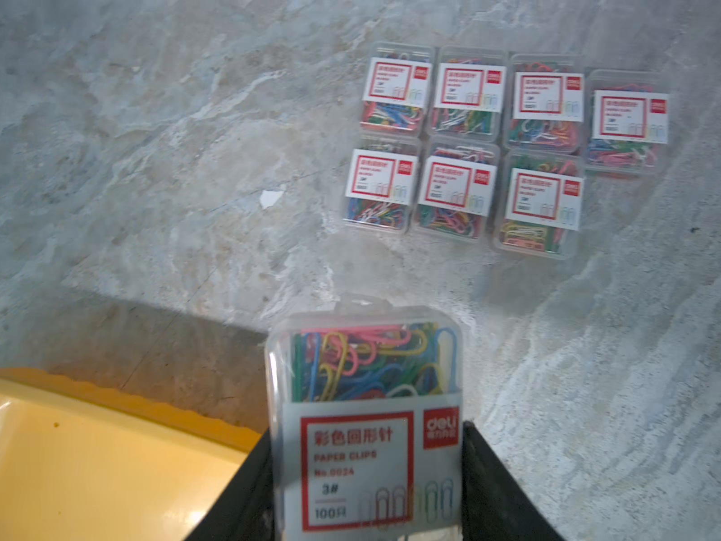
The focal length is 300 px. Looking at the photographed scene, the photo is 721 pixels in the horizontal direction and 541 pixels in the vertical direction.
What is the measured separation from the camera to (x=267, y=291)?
0.247 m

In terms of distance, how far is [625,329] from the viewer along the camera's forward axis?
0.213m

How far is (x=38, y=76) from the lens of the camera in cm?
30.9

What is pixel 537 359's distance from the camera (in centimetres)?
21.7

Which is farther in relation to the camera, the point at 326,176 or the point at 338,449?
the point at 326,176

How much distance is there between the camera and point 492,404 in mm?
216

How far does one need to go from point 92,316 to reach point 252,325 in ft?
0.471

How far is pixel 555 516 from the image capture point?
201 mm

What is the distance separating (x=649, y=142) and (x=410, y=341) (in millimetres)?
246

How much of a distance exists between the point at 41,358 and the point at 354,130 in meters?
0.320

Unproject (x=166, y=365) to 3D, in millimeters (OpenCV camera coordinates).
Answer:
(-156, 71, 248)

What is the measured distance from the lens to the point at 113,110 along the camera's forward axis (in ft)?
0.963

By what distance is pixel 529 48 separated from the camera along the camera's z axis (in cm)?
25.4

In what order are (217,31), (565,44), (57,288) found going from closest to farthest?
(565,44), (57,288), (217,31)

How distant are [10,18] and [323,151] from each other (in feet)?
1.225

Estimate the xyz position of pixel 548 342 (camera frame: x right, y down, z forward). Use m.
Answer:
(0.135, 0.049, 0.217)
